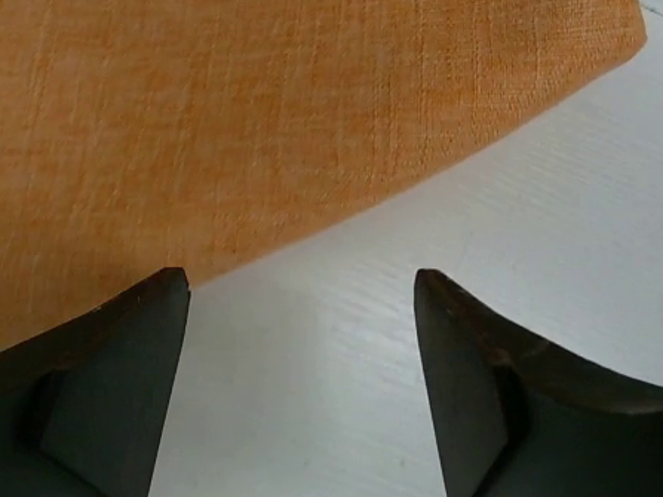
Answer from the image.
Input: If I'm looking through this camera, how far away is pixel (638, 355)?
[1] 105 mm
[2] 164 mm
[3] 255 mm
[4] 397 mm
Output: [3] 255 mm
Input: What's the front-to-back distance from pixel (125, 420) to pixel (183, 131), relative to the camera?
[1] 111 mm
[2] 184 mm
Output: [1] 111 mm
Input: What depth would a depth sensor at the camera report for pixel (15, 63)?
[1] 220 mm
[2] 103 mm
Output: [1] 220 mm
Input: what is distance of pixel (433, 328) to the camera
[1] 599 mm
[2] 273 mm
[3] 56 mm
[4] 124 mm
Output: [4] 124 mm
